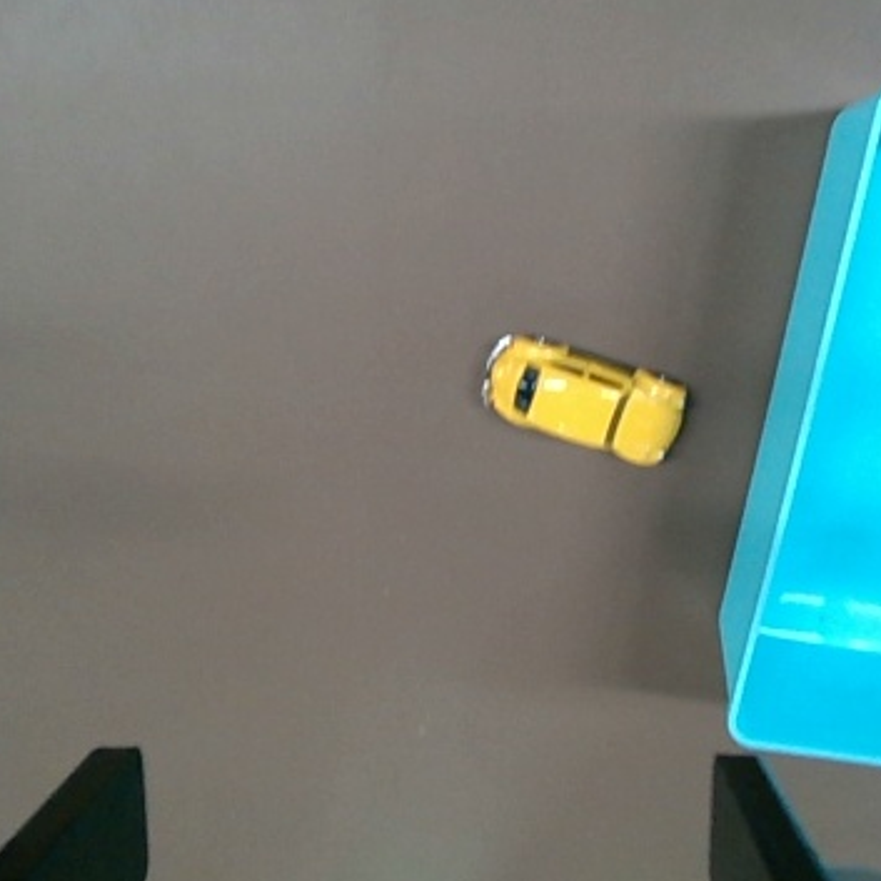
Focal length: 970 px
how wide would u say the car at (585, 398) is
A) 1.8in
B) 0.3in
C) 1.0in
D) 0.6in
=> A)
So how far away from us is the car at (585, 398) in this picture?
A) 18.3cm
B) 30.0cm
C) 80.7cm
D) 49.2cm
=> D)
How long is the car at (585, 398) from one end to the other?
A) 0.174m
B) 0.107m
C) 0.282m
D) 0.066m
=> B)
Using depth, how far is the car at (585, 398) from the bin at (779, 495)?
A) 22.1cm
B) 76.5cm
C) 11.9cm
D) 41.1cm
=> C)
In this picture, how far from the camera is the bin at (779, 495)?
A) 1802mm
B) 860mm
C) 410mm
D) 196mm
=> C)
